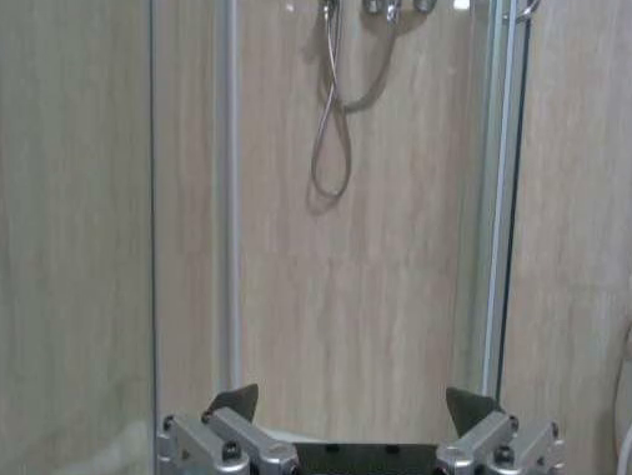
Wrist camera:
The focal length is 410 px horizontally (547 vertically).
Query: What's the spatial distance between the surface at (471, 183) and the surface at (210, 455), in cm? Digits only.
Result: 104.1
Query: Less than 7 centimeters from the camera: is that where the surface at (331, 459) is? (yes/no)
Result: no
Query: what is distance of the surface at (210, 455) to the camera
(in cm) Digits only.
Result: 13.6
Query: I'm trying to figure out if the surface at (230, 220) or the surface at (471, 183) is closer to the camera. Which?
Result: surface at (230, 220)
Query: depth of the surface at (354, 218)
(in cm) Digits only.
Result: 116.2
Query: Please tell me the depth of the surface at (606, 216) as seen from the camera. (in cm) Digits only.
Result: 102.6
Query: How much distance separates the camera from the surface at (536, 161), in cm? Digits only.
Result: 106.7
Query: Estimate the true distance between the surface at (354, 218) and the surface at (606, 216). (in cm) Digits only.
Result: 65.9
